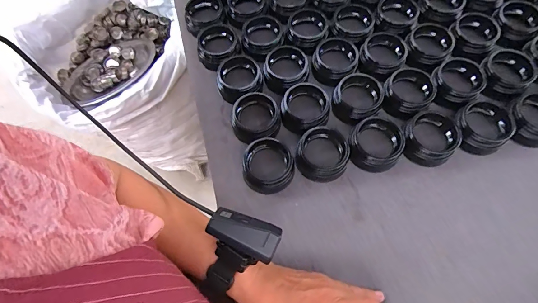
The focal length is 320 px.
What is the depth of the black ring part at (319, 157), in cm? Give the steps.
Opposite edges: (322, 126), (322, 182)
True size ≈ 7.0 cm
Apparent size = 182 - 126 = 56 px
Distance from the camera = focal length × true size / apparent size = 320 × 7.0 / 56 = 40.0 cm
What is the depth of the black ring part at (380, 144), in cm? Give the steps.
Opposite edges: (377, 116), (377, 172)
True size ≈ 7.0 cm
Apparent size = 172 - 116 = 56 px
Distance from the camera = focal length × true size / apparent size = 320 × 7.0 / 56 = 40.0 cm
